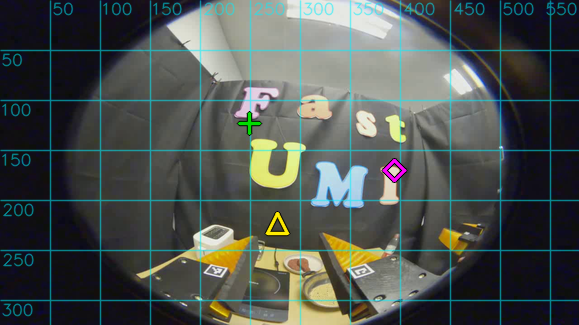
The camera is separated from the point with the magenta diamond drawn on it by ninety-five centimetres.
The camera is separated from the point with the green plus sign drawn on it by ninety-five centimetres.
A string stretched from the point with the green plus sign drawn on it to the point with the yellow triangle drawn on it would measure eighty centimetres.
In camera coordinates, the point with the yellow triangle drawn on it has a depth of eighty-eight centimetres.
